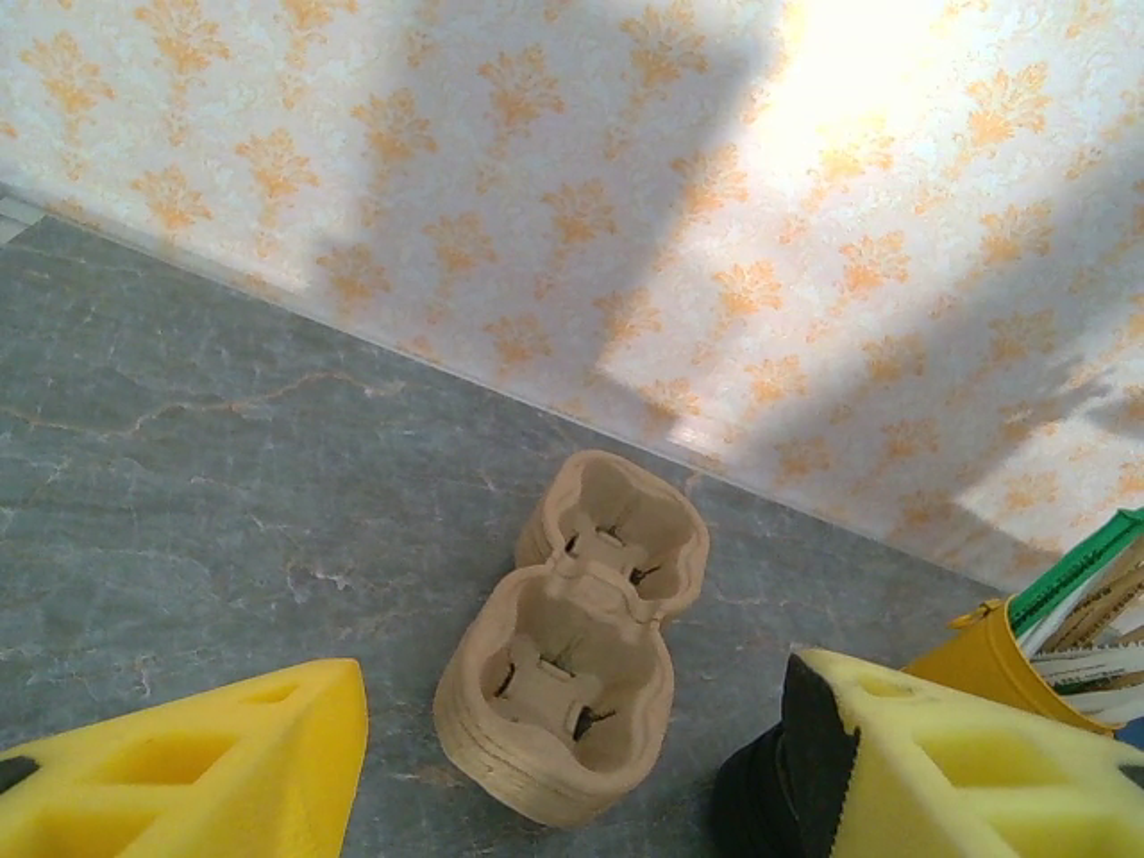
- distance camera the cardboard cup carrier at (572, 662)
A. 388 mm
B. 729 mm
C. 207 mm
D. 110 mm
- A. 388 mm
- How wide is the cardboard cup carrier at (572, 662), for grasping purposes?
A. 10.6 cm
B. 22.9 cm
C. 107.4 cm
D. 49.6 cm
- A. 10.6 cm
